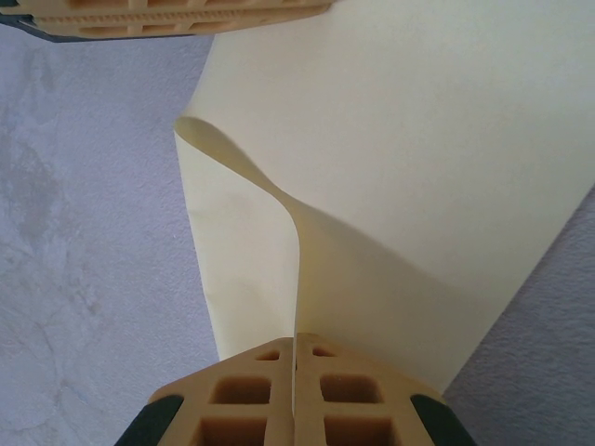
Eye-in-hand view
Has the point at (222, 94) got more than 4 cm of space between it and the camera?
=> Yes
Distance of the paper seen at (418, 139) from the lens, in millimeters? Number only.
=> 79
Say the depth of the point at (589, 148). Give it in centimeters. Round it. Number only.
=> 6
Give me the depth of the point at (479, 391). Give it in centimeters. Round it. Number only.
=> 7
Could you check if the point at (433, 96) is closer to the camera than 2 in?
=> No
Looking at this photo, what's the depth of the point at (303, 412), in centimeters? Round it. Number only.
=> 6
